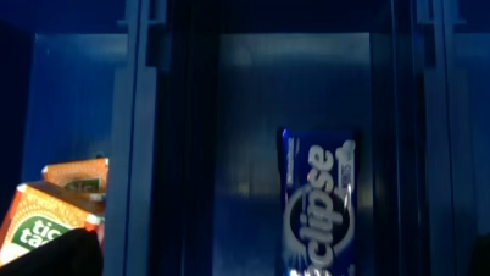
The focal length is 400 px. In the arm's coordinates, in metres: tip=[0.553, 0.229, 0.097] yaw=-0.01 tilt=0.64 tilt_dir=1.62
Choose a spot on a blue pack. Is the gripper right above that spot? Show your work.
Blue pack: pixel (319, 215)
Where the gripper would land: (298, 204)
Offset right in the image ≈ 0.010 m
Offset up in the image ≈ -0.005 m
Image right, in the arm's axes = (cos(yaw), sin(yaw)) = (cos(-0.01), sin(-0.01)) = (1.000, -0.010)
Image up, in the arm's axes = (-sin(yaw), cos(yaw)) = (0.010, 1.000)
Move = offset right × image right + offset up × image up = 0.010 × (1.000, -0.010) + (-0.005) × (0.010, 1.000) = (0.010, -0.005) m
Goal = tip + move = (0.553, 0.229) + (0.010, -0.005) = (0.563, 0.224) m
Distance to move = √(0.010² + (-0.005)²) = 0.011 m
Lined up (within 0.02 m)? 0.011 < 0.02, so yes
